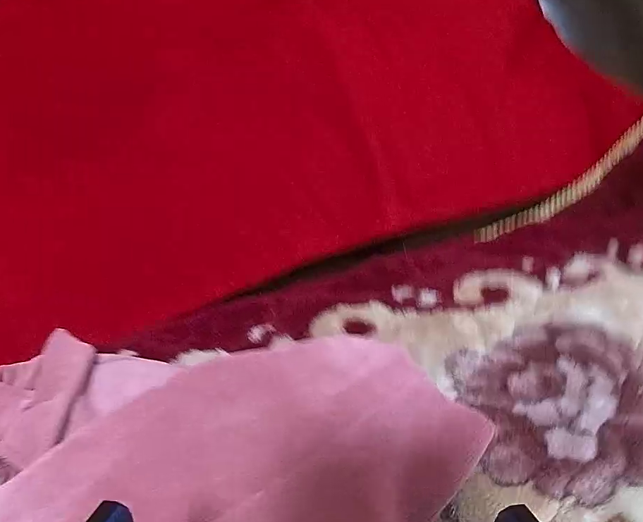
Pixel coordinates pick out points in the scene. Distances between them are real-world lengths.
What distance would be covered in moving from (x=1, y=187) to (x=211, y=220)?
0.26 meters

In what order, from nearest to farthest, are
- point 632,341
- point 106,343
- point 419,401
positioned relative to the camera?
point 419,401, point 632,341, point 106,343

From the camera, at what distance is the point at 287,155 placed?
1.236ft

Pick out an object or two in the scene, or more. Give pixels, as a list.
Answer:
- folded sleeve [273, 445]

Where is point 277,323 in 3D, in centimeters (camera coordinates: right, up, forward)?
(-3.2, -4.5, 30.9)

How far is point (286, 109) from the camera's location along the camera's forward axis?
0.38m

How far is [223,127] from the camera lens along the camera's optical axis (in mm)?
381

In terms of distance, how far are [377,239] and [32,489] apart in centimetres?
31.4

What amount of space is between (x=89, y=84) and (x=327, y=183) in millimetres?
275

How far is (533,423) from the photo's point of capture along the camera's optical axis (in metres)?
0.19

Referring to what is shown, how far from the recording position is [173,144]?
380 mm

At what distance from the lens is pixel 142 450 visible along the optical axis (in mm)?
176

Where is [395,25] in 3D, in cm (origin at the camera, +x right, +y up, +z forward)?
(7.5, 25.2, 40.0)

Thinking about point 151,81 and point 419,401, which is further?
point 151,81

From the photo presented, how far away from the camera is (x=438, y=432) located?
0.18m

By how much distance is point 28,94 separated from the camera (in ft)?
1.27

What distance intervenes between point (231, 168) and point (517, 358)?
27.8cm

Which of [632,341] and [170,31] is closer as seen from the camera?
[632,341]
